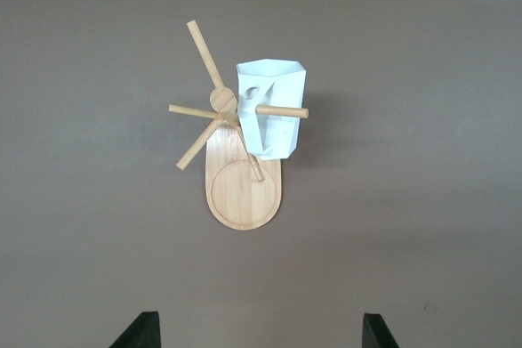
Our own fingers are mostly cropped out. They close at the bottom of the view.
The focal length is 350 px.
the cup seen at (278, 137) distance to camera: 41.5 centimetres.
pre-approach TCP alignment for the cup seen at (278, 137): Right by 0.5 centimetres, up by 12.0 centimetres.
